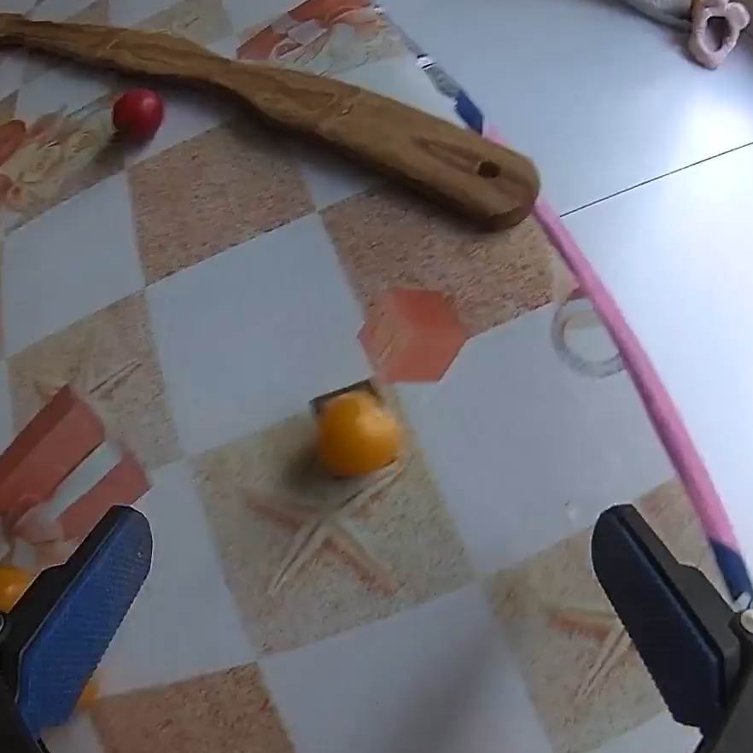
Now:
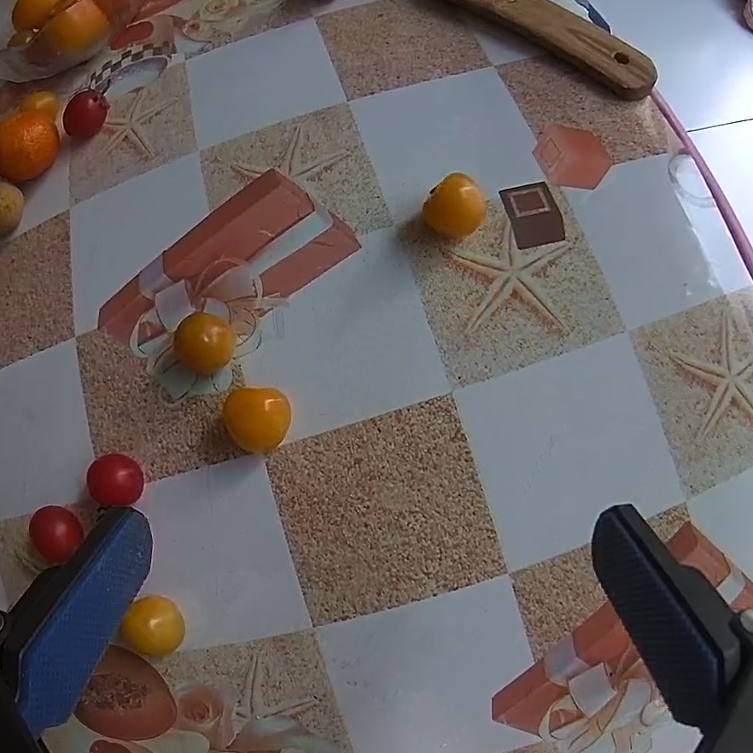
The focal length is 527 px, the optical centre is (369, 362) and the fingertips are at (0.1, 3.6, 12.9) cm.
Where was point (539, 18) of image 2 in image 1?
[378, 131]
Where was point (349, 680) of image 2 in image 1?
out of view
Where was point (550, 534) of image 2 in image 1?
out of view
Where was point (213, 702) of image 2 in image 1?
out of view
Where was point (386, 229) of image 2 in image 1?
[176, 463]
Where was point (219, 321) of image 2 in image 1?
[19, 575]
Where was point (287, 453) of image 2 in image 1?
[103, 705]
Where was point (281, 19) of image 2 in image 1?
[94, 175]
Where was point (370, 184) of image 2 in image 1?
[160, 404]
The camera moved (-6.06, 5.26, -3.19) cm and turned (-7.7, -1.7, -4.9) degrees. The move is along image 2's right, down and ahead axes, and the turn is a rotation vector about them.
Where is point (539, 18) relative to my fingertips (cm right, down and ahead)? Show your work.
Same point in image 1: (378, 131)
Lens distortion: too large to triangulate
Estimated depth ≈ 19.0 cm
Right of the camera ≈ 7.6 cm
Down from the camera ≈ -15.4 cm
Offset = (right, down, depth) - fingertips = (7.6, -15.4, 19.0) - (0.1, 3.6, 12.9) = (7.5, -19.0, 6.1) cm
Between the fingers? no
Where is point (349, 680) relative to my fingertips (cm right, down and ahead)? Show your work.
Same point in image 1: out of view, so can't triangulate
Estimated depth ≈ 15.0 cm
Right of the camera ≈ -0.6 cm
Down from the camera ≈ 10.4 cm
Offset = (right, down, depth) - fingertips = (-0.6, 10.4, 15.0) - (0.1, 3.6, 12.9) = (-0.7, 6.8, 2.1) cm
Between the fingers? no
